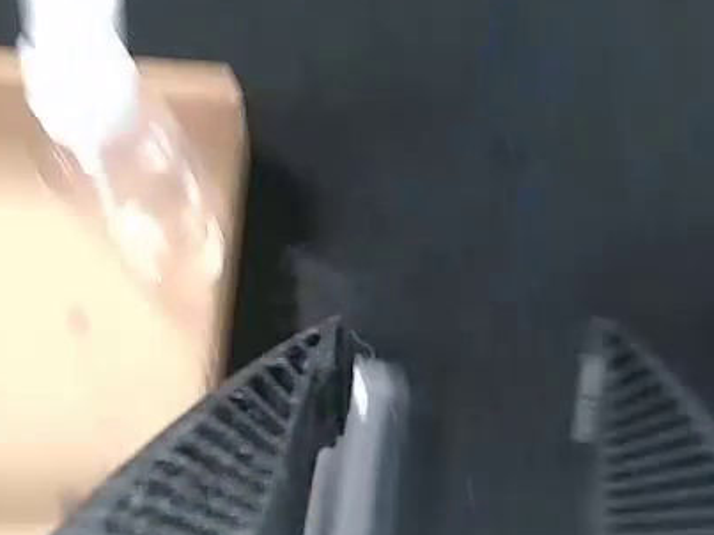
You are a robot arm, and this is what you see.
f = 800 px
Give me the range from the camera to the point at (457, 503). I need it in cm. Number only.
27.0
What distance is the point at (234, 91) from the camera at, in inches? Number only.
10.7
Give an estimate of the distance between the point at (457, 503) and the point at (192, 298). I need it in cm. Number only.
11.4
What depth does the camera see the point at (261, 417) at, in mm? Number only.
106
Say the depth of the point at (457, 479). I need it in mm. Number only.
272
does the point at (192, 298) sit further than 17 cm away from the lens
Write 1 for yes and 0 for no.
1
